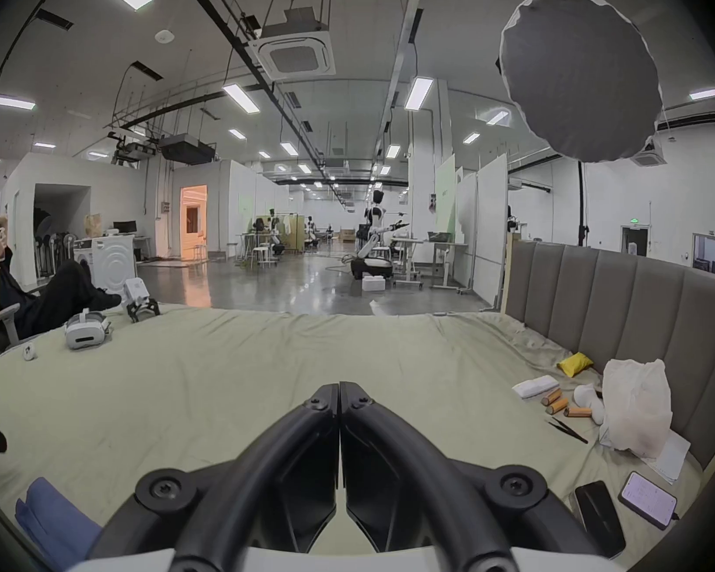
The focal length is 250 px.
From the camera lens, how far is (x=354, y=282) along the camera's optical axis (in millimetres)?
4109

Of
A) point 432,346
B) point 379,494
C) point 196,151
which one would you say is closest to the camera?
point 379,494

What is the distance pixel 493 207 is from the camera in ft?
8.48

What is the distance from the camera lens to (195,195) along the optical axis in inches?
244.10

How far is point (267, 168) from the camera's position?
22.653ft

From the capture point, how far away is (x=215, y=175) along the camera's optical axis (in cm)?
597.5

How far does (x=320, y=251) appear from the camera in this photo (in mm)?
6916

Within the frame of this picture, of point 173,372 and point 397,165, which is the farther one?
point 397,165

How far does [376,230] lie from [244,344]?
11.691 feet

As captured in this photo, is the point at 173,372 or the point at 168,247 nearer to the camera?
the point at 173,372

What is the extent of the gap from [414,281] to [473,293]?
1.05m

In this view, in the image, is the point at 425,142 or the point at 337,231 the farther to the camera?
the point at 337,231

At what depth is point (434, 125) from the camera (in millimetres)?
5233

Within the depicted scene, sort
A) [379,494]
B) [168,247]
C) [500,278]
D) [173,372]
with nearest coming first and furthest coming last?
[379,494] < [173,372] < [500,278] < [168,247]

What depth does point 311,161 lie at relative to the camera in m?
7.00

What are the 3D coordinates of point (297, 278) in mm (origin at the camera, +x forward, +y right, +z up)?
(4369, -1069, 131)

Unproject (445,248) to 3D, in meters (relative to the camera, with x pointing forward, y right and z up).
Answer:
(4.033, 1.500, 0.621)

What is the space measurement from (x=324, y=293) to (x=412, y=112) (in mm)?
5234

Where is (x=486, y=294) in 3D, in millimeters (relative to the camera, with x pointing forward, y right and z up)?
(2839, 1607, -117)

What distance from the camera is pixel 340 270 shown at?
5064 mm

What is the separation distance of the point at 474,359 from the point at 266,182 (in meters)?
7.74

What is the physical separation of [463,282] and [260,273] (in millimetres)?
3777

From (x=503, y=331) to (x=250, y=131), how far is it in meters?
7.94
